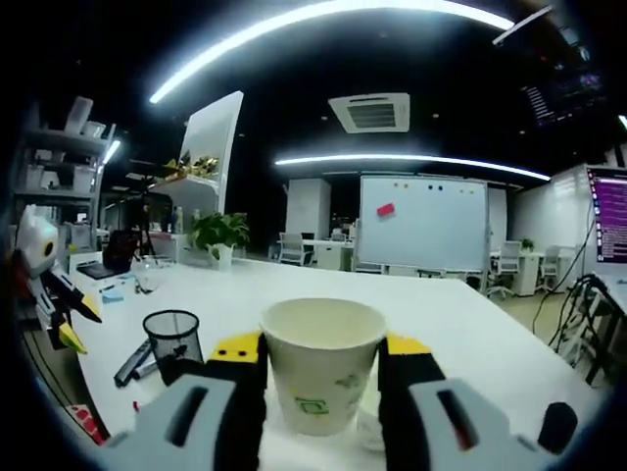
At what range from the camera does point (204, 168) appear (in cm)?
119.7

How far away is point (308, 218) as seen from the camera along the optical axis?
586.9 centimetres

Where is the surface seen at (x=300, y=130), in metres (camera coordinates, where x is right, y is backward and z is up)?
(-0.383, -3.212, 1.804)

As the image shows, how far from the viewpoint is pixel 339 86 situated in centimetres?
203.0

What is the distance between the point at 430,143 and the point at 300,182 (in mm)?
3861

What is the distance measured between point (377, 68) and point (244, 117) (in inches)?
84.56

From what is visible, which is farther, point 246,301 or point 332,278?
point 332,278

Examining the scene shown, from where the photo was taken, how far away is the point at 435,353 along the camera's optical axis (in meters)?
0.314

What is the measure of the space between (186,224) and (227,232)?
628 mm

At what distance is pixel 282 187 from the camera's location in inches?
243.13

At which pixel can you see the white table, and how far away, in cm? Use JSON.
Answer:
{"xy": [460, 334], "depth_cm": 37.2}

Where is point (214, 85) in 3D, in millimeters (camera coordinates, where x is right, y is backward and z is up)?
(-1402, -1863, 1941)

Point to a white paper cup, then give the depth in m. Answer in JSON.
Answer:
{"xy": [321, 378], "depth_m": 0.081}

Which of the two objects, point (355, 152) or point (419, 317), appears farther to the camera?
point (355, 152)

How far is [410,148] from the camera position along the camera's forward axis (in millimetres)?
3428

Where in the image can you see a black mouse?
(556, 427)

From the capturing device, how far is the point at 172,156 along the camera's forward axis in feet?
10.697

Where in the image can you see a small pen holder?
(171, 334)

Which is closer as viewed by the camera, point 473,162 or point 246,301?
point 246,301

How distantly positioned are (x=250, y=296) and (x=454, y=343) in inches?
23.93

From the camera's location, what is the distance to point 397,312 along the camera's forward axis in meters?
0.554
